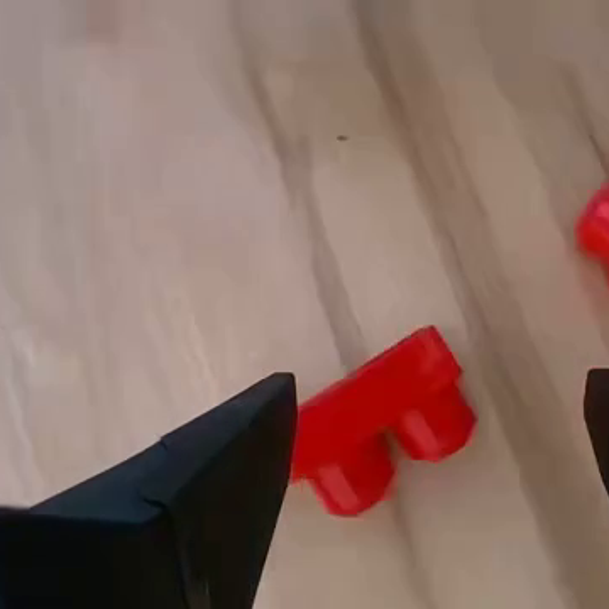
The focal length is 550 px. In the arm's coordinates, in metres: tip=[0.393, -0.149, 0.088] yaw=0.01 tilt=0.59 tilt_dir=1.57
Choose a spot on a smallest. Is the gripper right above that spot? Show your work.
Smallest: pixel (384, 420)
Spot straight below the gripper: (419, 421)
Gap right in the image ≈ -0.011 m
Gap up in the image ≈ 0.000 m
Image right, in the arm's axes = (cos(yaw), sin(yaw)) = (cos(0.01), sin(0.01)) = (1.000, 0.010)
Image up, in the arm's axes = (-sin(yaw), cos(yaw)) = (-0.010, 1.000)
Move = gap right × image right + gap up × image up = -0.011 × (1.000, 0.010) + 0.000 × (-0.010, 1.000) = (-0.011, 0.000) m
New position = tip + move = (0.393, -0.149) + (-0.011, 0.000) = (0.382, -0.149) m
Length of the move = √((-0.011)² + 0.000²) = 0.011 m
Lined up (within 0.02 m)? 0.011 < 0.02, so yes
